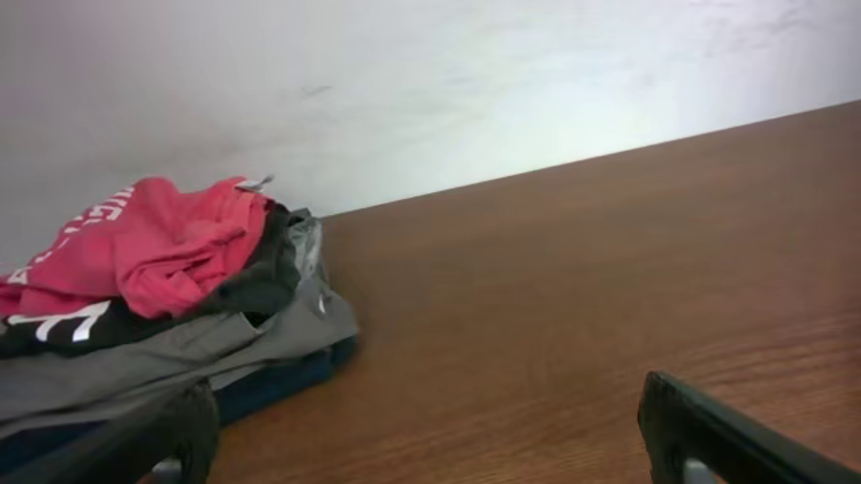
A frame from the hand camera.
The black garment at (256, 293) is at a depth of 314 millimeters.
The lateral move that lines the hand up with the black garment at (256, 293) is 126 millimeters to the left.
